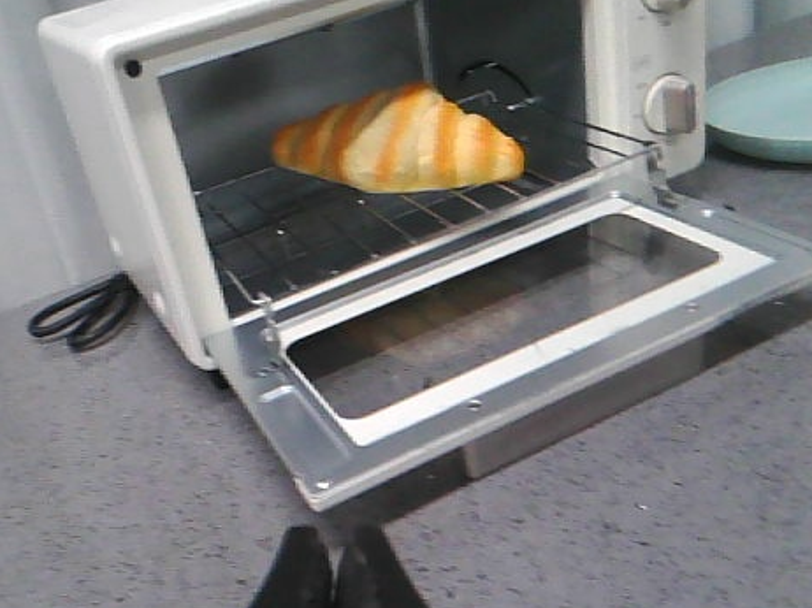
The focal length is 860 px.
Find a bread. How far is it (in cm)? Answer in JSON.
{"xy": [401, 139], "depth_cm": 47.9}
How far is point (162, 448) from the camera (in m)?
0.467
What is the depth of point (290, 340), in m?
0.459
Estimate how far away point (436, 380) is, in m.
0.465
